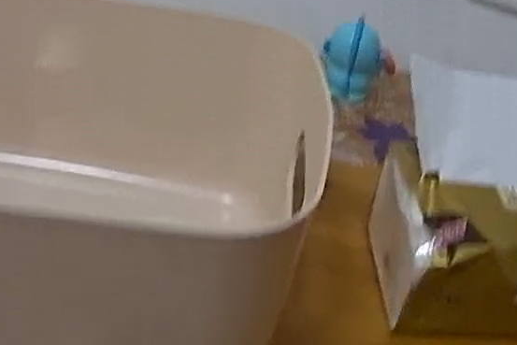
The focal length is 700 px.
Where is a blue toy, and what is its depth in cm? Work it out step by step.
Location: (354, 50)
Edge pixels: (343, 23), (364, 97)
Apparent size = sqrt((364 - 343)**2 + (97 - 23)**2) = 77 px
Real size ~ 6.5 cm
Depth = focal length * real size / apparent size = 700 * 6.5 / 77 = 59.1 cm
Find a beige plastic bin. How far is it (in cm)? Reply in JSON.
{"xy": [11, 215], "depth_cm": 21.6}
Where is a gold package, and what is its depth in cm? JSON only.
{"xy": [468, 258], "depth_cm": 32.2}
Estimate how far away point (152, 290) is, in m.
0.233
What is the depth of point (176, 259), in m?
0.223
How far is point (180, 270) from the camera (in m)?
0.227
